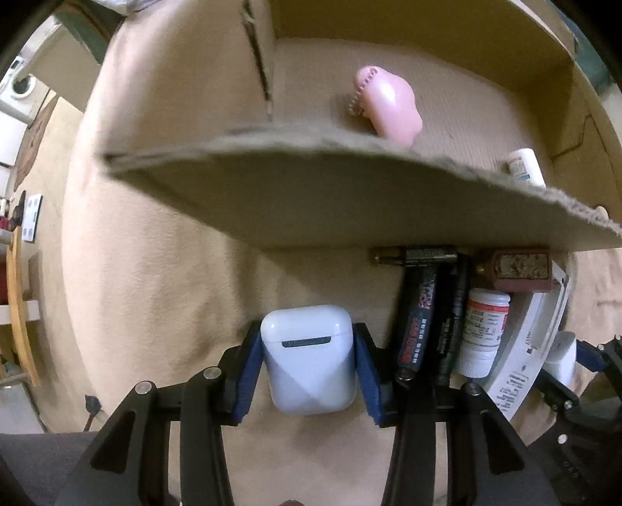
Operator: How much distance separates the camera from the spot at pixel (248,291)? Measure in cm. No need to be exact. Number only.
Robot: 12
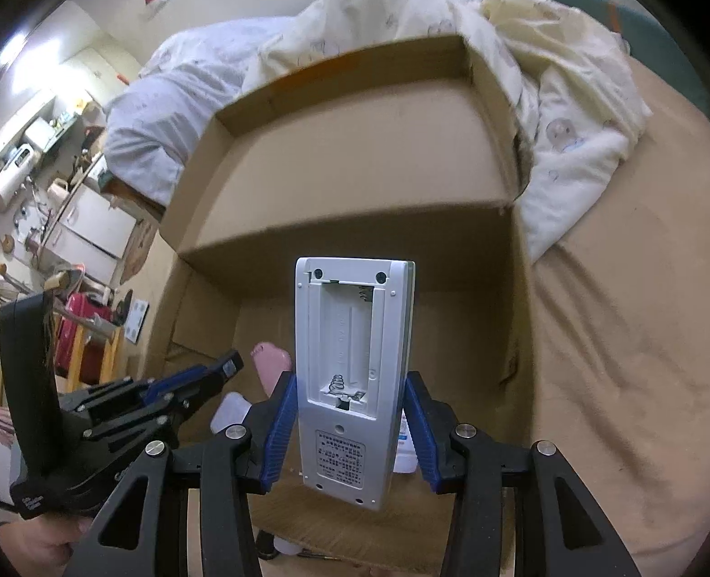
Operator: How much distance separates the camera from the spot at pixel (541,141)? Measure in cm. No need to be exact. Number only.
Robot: 21
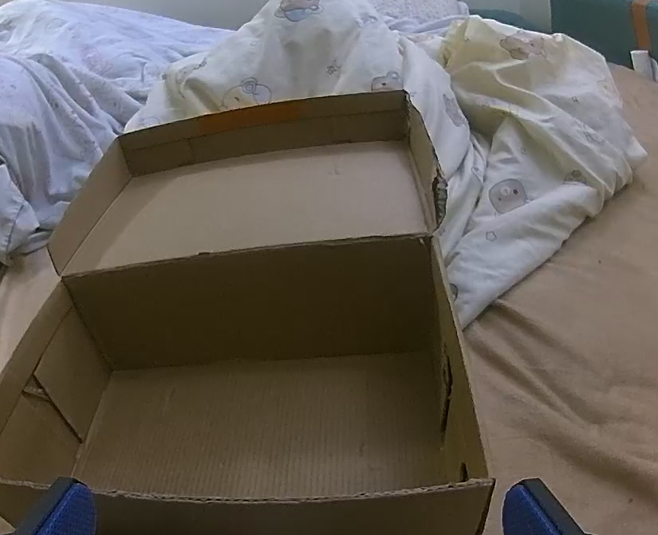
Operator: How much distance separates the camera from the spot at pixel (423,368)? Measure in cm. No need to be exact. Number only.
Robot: 36
